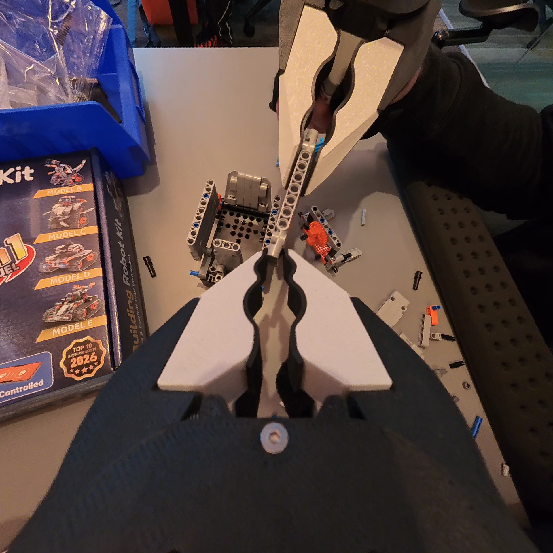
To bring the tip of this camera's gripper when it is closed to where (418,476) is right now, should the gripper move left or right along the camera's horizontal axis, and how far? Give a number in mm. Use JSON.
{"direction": "right", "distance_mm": 27}

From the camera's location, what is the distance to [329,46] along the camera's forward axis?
13.9 centimetres

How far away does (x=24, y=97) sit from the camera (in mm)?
238

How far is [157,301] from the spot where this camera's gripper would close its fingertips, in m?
0.17

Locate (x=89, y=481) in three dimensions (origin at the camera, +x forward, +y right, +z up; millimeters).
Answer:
(46, -37, -41)

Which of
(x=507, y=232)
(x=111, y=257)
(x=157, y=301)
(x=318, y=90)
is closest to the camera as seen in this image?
(x=318, y=90)

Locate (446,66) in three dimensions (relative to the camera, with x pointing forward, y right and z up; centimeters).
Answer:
(21.7, 15.9, 19.7)

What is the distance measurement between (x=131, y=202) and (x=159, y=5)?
6.022 feet

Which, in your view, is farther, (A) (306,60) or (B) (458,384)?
(B) (458,384)

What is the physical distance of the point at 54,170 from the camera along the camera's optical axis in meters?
0.22

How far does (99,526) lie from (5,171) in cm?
31.9

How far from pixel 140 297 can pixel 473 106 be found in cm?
39.7

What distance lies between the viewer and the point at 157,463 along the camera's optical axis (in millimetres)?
45

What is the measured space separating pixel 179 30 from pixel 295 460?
1734mm

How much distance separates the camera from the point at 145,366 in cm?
6.8

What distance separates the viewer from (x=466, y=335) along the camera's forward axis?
268mm

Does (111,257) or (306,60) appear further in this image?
(111,257)

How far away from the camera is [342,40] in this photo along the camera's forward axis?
15.5 cm

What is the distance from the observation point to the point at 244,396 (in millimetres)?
235

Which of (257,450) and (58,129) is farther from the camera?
(58,129)

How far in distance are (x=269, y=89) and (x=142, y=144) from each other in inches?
9.21

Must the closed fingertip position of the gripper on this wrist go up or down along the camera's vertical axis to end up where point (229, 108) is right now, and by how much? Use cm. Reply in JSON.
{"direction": "up", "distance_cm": 23.7}

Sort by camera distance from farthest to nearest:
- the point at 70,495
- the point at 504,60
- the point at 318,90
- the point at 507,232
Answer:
the point at 504,60, the point at 507,232, the point at 318,90, the point at 70,495

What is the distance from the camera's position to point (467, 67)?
223 millimetres

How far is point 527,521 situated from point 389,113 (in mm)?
436

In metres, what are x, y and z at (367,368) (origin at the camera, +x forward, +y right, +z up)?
(0.068, 0.026, -0.027)

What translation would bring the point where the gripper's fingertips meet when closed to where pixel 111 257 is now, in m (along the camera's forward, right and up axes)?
(0.055, -0.147, 0.002)
